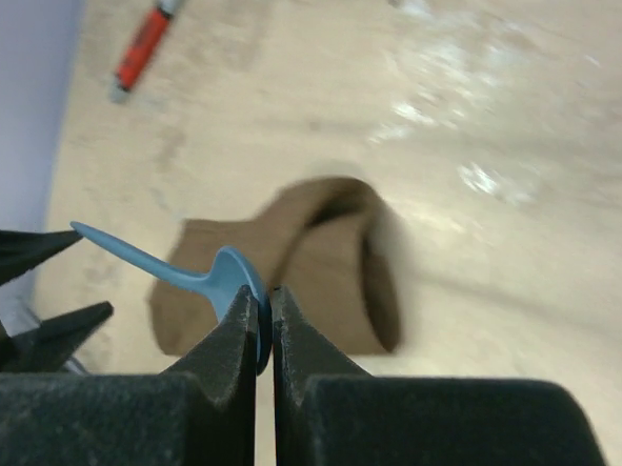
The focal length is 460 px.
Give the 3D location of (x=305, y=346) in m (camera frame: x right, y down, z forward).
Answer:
(-0.001, 0.023, 0.092)

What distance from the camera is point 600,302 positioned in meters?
0.255

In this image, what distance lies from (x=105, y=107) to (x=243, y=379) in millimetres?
598

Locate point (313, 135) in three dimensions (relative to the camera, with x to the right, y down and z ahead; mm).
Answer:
(1, -79, 375)

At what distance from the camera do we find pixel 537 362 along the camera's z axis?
27.1cm

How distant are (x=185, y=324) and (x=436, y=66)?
303 mm

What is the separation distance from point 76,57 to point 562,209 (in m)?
0.654

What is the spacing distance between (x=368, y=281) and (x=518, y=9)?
0.624ft

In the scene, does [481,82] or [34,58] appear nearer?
[481,82]

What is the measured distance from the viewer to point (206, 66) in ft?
1.511

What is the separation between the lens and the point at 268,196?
40.1cm

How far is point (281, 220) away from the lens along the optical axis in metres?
0.338

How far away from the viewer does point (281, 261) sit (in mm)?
340

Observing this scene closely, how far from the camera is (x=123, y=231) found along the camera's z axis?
540mm

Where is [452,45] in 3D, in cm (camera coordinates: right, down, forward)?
(9.1, -12.2, 31.1)

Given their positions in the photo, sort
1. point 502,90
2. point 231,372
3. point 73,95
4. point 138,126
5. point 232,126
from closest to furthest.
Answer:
point 231,372
point 502,90
point 232,126
point 138,126
point 73,95

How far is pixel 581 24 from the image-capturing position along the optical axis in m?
0.268

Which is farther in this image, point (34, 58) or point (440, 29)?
point (34, 58)

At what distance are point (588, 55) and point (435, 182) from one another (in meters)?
0.106

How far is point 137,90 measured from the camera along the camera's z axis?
1.756 feet

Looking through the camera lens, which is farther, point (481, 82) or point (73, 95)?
point (73, 95)

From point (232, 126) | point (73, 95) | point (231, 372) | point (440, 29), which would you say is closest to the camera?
point (231, 372)

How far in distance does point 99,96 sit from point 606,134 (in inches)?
22.29
